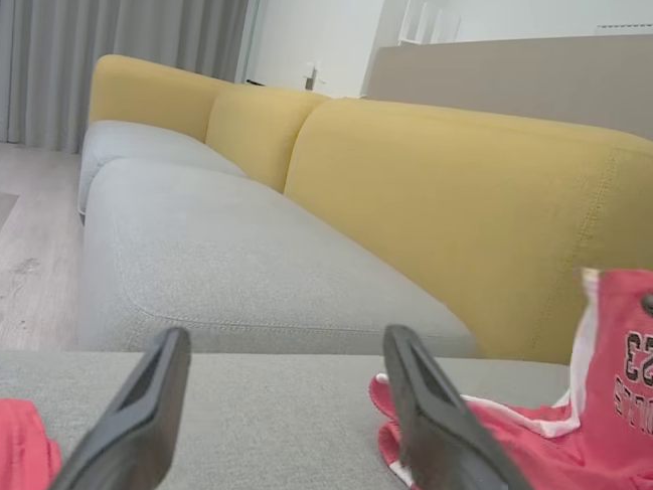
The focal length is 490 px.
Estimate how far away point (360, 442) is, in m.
0.33
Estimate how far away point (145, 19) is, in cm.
313.0
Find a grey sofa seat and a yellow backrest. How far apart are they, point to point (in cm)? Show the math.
Grey sofa seat: pixel (208, 257), depth ≈ 70.8 cm
Yellow backrest: pixel (495, 201), depth ≈ 82.1 cm
Gap across the image ≈ 47.3 cm
Depth gap = 82.1 - 70.8 = 11.3 cm
Straight-line distance = √(gap across the image² + depth gap²) = √(47.3² + 11.3²) = 48.6 cm
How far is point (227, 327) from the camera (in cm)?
59.3
